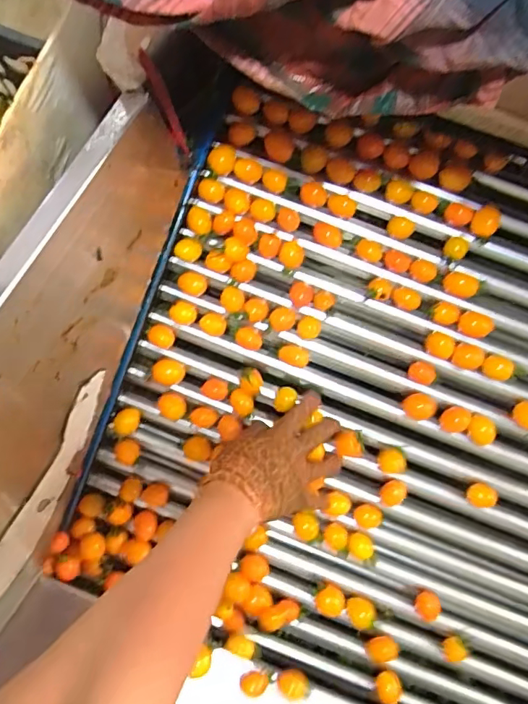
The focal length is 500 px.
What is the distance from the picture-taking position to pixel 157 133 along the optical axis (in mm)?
425

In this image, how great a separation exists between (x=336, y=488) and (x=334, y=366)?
0.13 metres

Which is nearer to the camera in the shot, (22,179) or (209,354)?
(22,179)

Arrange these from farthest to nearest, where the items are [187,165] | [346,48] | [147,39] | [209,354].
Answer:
1. [209,354]
2. [187,165]
3. [147,39]
4. [346,48]

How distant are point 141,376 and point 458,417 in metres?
0.33

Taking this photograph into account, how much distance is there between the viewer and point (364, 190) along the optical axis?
1.628 feet

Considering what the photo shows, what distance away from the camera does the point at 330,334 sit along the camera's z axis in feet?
1.68

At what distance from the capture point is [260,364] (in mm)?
525

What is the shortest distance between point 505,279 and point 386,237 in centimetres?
12.2

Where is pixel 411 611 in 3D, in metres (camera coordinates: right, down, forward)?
(0.153, 0.269, 0.517)

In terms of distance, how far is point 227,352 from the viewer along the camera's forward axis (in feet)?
1.73

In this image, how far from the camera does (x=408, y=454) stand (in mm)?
518

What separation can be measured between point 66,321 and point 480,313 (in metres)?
0.38

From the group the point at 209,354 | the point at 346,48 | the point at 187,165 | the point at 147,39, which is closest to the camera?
the point at 346,48

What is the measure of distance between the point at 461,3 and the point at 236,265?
0.29 meters

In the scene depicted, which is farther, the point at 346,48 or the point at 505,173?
the point at 505,173

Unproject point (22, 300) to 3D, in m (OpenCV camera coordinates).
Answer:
(-0.177, -0.038, 0.365)

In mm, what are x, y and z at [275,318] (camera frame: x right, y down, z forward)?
(12, -34, 512)

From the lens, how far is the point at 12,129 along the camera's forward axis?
384 millimetres

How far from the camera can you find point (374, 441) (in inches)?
20.49

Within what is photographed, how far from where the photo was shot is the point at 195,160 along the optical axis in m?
0.48

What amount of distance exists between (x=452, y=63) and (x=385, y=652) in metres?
0.53

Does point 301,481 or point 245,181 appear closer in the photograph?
point 301,481
